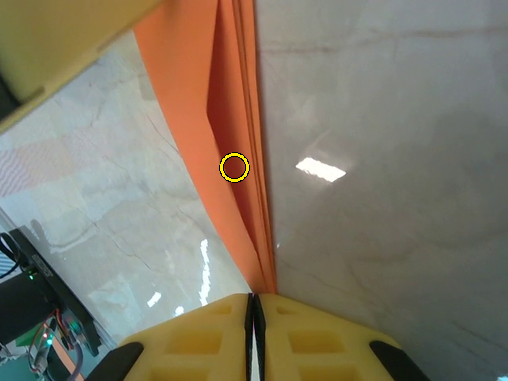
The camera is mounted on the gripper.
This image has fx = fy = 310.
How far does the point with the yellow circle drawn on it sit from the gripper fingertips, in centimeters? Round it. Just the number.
4

